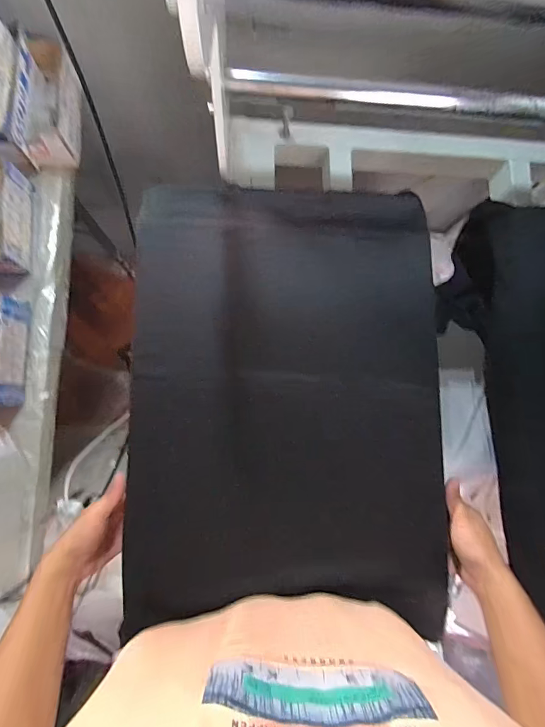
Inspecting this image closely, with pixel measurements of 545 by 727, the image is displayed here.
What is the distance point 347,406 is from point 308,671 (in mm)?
285

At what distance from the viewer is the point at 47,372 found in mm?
577

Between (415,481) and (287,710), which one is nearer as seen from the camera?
(287,710)

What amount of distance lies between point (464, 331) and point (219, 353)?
39.3cm

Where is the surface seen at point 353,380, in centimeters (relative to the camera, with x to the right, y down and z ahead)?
(10.8, 2.2, 47.9)

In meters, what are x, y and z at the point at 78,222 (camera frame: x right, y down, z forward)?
(-0.476, -0.346, 0.882)

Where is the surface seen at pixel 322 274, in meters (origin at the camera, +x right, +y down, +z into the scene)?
(0.067, -0.120, 0.483)

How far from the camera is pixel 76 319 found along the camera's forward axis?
4.144ft

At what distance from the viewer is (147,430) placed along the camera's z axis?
451mm

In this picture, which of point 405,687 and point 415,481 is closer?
point 405,687

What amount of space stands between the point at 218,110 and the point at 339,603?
22.92 inches

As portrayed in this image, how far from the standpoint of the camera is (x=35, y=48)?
571 mm

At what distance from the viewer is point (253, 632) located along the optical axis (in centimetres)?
32.0

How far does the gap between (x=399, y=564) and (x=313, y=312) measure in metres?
0.339

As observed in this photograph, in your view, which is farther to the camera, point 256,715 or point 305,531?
point 305,531

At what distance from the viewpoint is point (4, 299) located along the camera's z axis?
1.705 feet

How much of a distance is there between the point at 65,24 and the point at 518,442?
926 mm

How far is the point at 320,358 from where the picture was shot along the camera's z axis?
479 mm

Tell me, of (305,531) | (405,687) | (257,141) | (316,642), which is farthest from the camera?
(257,141)

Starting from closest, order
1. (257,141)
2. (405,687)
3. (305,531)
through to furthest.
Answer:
(405,687)
(305,531)
(257,141)

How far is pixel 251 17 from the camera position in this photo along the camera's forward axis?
0.554m

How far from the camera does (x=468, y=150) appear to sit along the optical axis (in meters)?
0.671

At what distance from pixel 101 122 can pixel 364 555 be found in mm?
802
